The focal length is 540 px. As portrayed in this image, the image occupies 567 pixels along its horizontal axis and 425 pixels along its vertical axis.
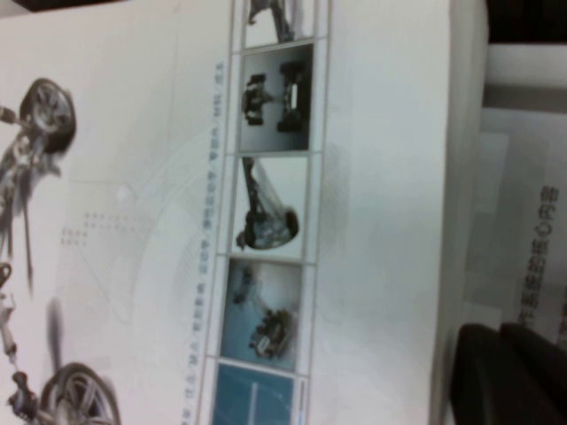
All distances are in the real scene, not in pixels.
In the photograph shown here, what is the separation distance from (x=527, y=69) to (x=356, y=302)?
69 millimetres

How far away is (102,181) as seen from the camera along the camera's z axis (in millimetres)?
156

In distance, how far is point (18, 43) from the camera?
0.570 feet

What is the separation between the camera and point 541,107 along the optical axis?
0.407 ft

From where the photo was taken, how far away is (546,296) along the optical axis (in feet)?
0.390

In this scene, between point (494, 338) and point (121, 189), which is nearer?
point (494, 338)

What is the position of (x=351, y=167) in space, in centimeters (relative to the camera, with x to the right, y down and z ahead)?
(1.5, -1.2, 11.6)

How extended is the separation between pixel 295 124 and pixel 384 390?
6.1cm

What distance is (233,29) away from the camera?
13.4 centimetres

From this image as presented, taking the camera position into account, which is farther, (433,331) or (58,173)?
(58,173)

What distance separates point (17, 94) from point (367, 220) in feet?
0.407

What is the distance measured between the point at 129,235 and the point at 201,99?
0.143 ft

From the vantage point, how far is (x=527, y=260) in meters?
0.121

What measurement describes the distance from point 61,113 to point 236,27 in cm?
6.5

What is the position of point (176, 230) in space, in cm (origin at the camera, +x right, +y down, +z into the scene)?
(-2.8, 0.2, 14.2)

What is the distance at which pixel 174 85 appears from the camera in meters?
0.143

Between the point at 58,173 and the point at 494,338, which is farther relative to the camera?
the point at 58,173

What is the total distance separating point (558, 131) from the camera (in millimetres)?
121

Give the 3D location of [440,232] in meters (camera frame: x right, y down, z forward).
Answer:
(0.032, 0.002, 0.108)

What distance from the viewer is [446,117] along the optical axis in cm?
10.8
